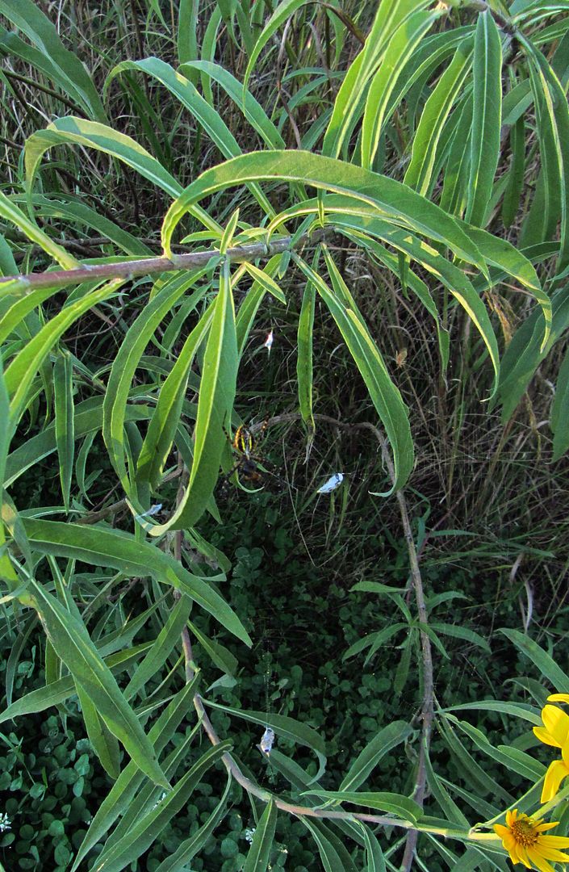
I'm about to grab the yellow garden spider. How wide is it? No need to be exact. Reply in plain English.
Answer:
I'd estimate 24 mm.
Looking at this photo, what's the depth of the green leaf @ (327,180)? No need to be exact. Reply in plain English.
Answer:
Close to 409 mm.
